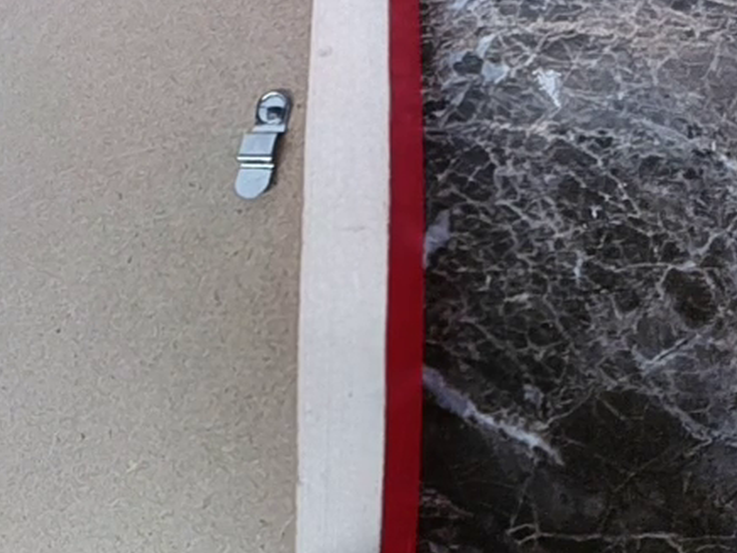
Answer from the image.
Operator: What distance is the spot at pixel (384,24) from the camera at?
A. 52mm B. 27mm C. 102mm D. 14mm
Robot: C
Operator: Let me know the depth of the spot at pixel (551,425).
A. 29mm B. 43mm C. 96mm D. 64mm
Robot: C
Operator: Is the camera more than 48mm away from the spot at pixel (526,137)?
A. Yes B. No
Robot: A
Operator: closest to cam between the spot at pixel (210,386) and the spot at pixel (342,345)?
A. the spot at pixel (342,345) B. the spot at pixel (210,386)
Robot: A
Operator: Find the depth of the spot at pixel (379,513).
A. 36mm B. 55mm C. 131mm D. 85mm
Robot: D
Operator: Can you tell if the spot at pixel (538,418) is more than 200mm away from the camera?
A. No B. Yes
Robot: A
